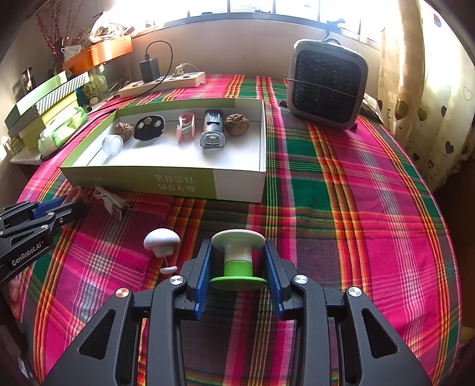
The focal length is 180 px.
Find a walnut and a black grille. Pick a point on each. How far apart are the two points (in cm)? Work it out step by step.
Walnut: pixel (236, 123), depth ~ 20.2 cm
Black grille: pixel (319, 69), depth ~ 18.5 cm
Offset across the image ~ 14.5 cm
Depth offset = 20.2 - 18.5 = 1.7 cm
Distance = sqrt(offset across the image**2 + depth offset**2) = sqrt(14.5**2 + 1.7**2) = 14.6 cm
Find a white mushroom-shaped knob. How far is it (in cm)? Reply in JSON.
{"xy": [162, 240], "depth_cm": 11.0}
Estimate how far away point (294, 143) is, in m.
0.215
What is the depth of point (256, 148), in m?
0.202
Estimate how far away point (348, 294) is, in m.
0.062
